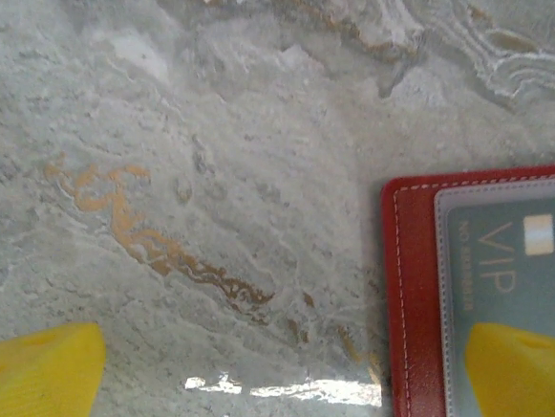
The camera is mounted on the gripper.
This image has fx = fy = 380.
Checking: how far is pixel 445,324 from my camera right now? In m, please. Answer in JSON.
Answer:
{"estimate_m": 0.104}
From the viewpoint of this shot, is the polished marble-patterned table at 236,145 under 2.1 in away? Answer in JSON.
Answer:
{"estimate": false}
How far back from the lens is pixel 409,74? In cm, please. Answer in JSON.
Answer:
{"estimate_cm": 10.7}
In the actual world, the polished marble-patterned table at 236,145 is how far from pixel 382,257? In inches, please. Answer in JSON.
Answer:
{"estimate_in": 2.1}
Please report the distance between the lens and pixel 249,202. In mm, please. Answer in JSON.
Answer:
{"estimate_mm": 106}
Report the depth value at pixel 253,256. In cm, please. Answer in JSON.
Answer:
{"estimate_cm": 10.7}
